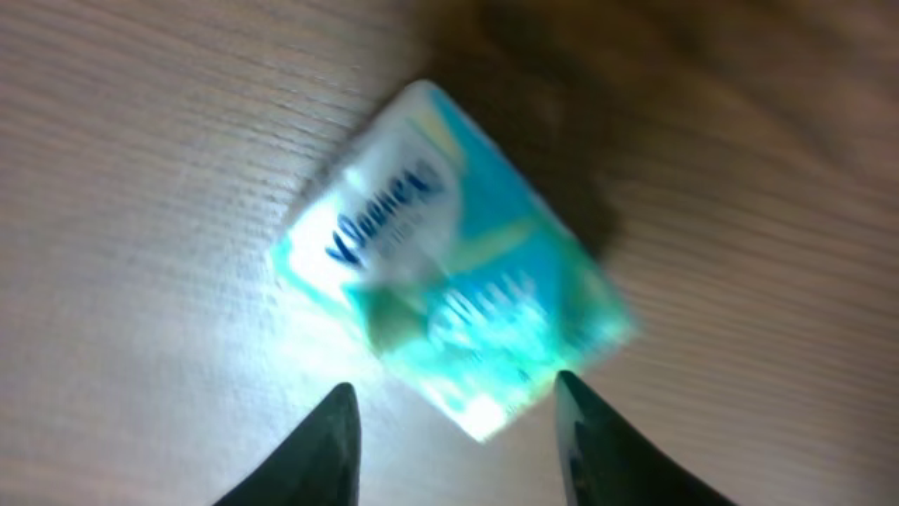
[INFO] the teal packet separation from fingertips (mm): 35
